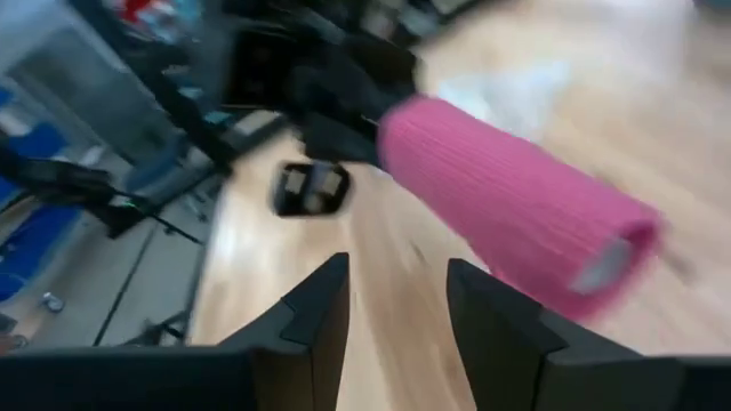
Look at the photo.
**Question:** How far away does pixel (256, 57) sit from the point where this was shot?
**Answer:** ~7.6 in

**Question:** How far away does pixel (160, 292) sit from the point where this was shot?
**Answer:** ~88.2 in

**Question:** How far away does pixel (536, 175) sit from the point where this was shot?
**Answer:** ~4.3 in

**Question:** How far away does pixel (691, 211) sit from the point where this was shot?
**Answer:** ~8.1 in

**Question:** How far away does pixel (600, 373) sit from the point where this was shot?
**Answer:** ~1.9 in

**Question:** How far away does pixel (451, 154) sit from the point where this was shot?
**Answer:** ~5.2 in

